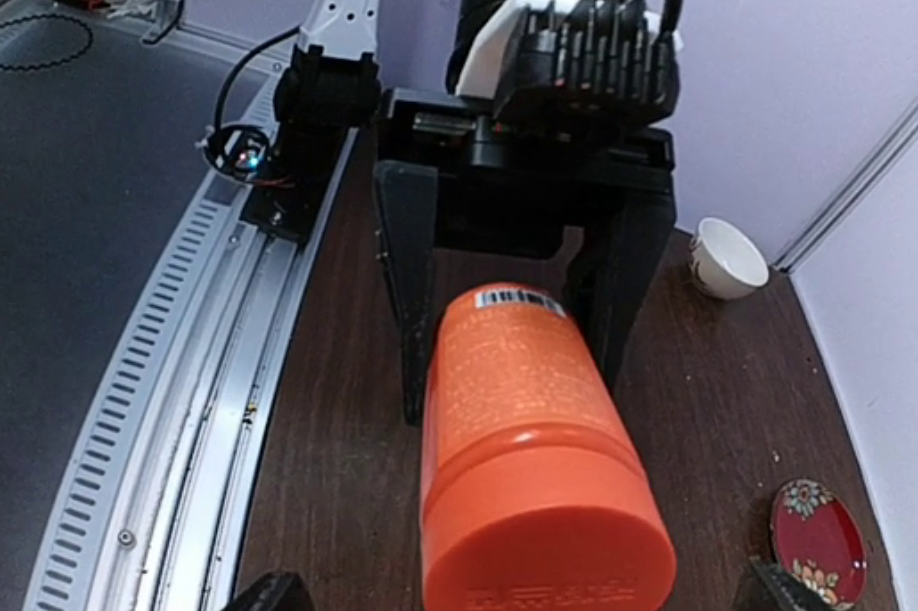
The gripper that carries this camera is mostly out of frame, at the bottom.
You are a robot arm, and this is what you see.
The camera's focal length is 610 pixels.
[request] tcp to the orange-red cylindrical bottle near (548, 547) along the approach axis, how far
Measure in cm.
[reply] 1.1 cm
[request] Move the end effector until it points at the orange-red cylindrical bottle near (548, 547) — how far in each direction, sideways and vertical? Measure in cm.
[reply] Right by 0.4 cm and up by 0.3 cm
